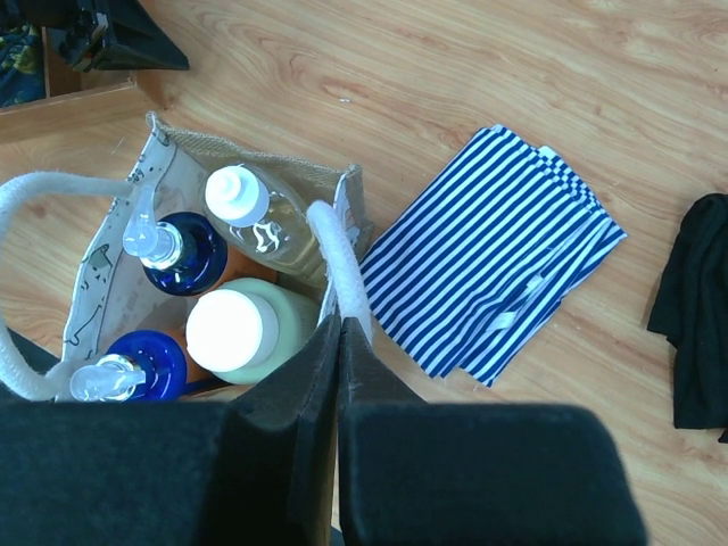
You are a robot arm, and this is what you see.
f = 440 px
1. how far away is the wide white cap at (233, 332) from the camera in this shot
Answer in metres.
About 0.25 m
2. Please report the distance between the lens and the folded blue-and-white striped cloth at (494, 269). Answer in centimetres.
About 38 cm
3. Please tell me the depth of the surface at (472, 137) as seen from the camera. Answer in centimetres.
About 41 cm
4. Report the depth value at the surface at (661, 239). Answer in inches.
About 15 in
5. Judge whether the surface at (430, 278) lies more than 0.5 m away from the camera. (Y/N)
N
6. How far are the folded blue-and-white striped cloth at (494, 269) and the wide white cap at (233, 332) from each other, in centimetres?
About 23 cm
